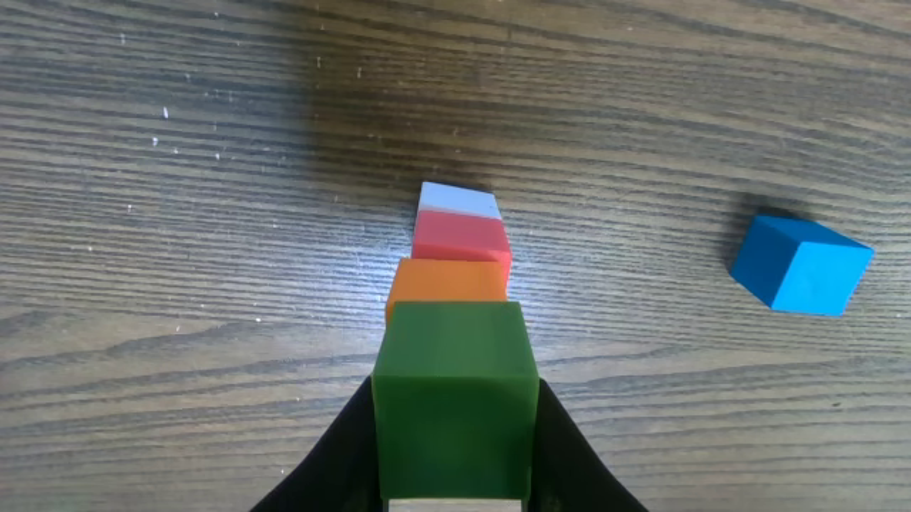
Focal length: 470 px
[request] To push the orange cube seen at (449, 279) away from the blue cube seen at (800, 266), should I put my hand on the left or right side of the orange cube seen at (449, 279), as seen from the camera?
[reply] Right.
[request] When shrinking the frame from the right edge only, which survives the crop longest, the blue cube seen at (800, 266) or the orange cube seen at (449, 279)?
[reply] The orange cube.
[request] A laser rangefinder at the camera fires one pulse that strikes both the orange cube seen at (449, 279) and the blue cube seen at (800, 266). Does the reflection off the orange cube seen at (449, 279) come back later?
[reply] No.
